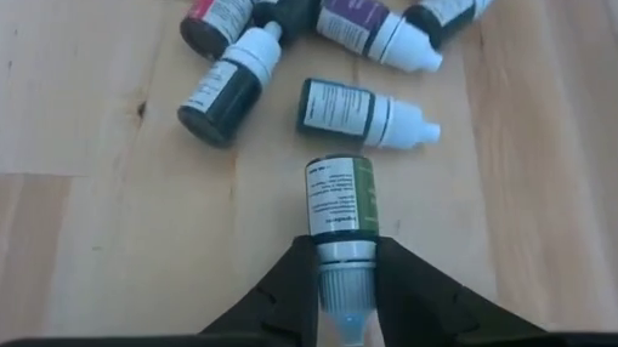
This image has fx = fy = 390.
How far from the camera would you say the spot at pixel [579, 284] is in centimetres?

13.3 cm

Let me check the distance from the spot at pixel [50, 206] to the spot at pixel [579, 284]. (Unit: centimetres)

17.5 cm

Depth of the spot at pixel [78, 195] from the viewer in centimetres?

12.3 cm

The spot at pixel [441, 308] is how far from the camera in centimetres?

6.6 cm

Is the spot at pixel [374, 294] set back farther from the camera than the spot at pixel [50, 206]? (Y/N)

N

Tell me the distance from the viewpoint to the spot at pixel [35, 112]. (Unit: centimetres)

13.1 cm

How far off is the spot at pixel [12, 130] from whoever took this picture in centimetres?

12.8 cm

Find the distance between the spot at pixel [374, 294] and the spot at pixel [441, 308]. (Unit: centimetres)

3.3 cm

